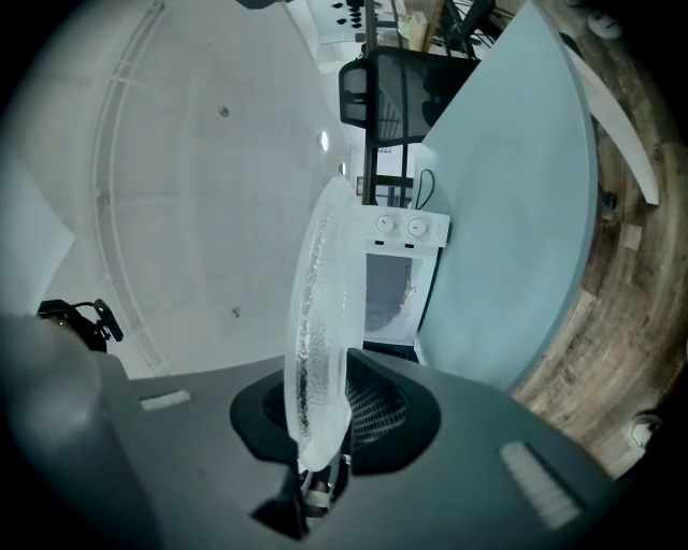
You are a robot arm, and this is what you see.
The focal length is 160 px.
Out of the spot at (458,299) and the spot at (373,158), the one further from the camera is the spot at (373,158).
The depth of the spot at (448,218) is 13.9 inches.
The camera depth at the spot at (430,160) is 20.5 inches.
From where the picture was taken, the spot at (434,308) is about 17.2 inches away.
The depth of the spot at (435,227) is 14.3 inches.
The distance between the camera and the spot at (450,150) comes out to 13.9 inches.
